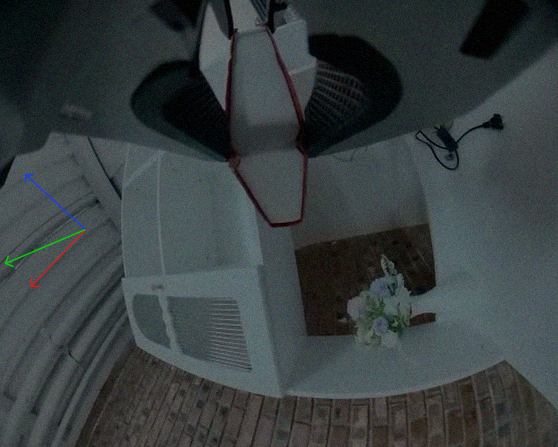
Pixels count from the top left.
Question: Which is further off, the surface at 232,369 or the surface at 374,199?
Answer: The surface at 374,199

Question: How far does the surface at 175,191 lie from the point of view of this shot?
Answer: About 49.8 cm

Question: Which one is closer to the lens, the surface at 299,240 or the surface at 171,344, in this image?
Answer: The surface at 171,344

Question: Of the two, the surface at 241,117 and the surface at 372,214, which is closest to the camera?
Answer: The surface at 241,117

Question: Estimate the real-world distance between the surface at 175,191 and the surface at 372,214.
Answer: About 99.0 cm

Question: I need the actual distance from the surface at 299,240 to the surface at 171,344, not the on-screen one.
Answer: About 90.1 cm

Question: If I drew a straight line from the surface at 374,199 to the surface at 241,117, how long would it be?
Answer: About 94.7 cm

